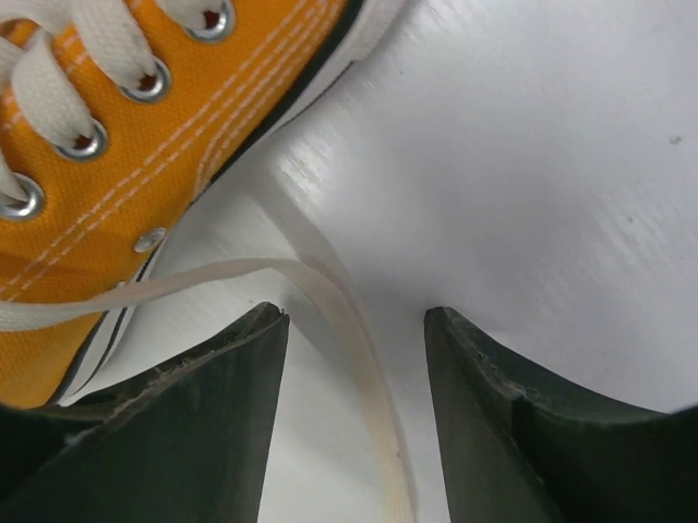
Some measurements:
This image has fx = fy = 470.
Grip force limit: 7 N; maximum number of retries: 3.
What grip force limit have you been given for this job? The grip force limit is 7 N.
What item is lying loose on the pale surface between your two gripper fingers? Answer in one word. Shoelace
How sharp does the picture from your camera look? Slightly soft and blurry
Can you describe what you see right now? An orange canvas sneaker with off-white laces sits on a pale, shiny surface, with one lace trailing between two dark gripper fingers.
need distance the table at (579,163) to pixel (608,38)
Measure in millimeters. Tell me briefly. Around 30 mm, point to point.
